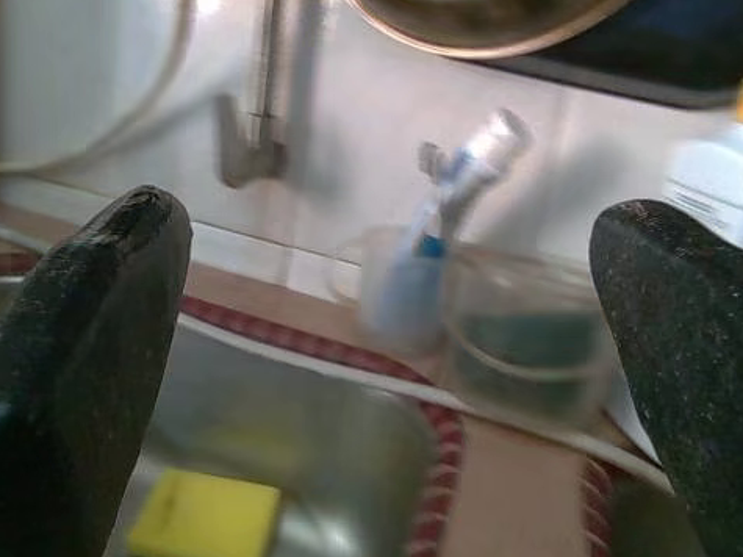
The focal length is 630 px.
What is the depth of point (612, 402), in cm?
39.5
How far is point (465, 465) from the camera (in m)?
0.35
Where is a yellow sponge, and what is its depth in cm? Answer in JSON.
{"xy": [202, 524], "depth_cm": 44.7}
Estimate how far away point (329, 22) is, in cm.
48.3
